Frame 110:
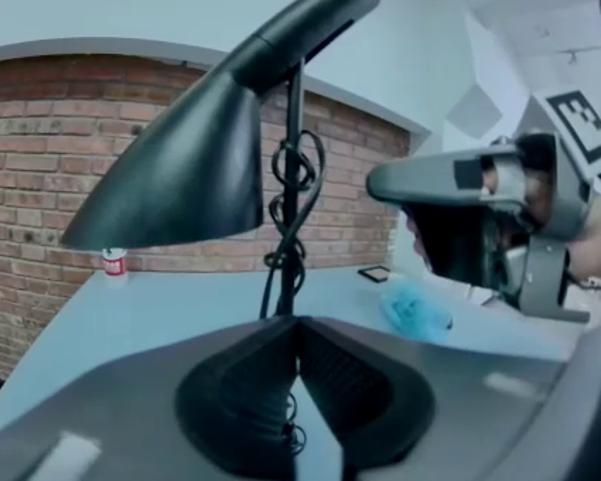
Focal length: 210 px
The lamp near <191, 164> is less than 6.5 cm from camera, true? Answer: No.
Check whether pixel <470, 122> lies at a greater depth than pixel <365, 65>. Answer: Yes.
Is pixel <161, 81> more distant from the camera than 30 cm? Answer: Yes.
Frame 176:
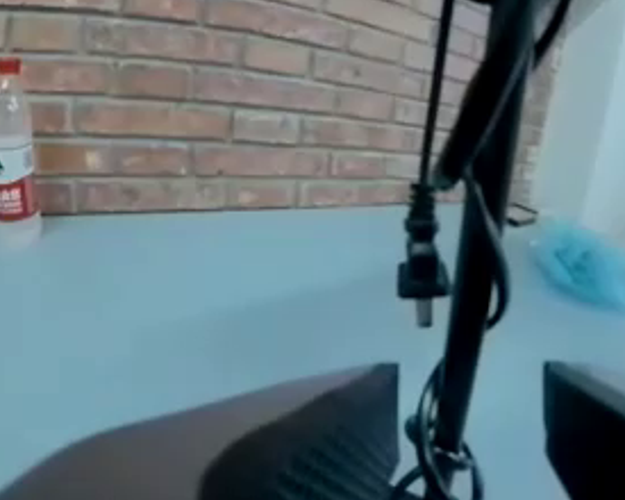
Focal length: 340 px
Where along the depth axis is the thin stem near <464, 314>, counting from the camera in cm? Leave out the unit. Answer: 9.7
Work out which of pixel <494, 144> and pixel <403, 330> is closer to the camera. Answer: pixel <494, 144>
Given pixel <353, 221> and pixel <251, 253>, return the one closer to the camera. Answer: pixel <251, 253>
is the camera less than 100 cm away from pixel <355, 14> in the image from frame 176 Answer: Yes.
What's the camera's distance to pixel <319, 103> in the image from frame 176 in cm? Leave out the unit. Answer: 59.5
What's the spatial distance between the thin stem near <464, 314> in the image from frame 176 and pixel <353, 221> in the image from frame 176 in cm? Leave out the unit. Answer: 53.6
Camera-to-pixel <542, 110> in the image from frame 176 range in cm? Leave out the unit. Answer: 75.9
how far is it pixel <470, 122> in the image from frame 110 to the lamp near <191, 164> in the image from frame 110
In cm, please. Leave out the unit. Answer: 123.0
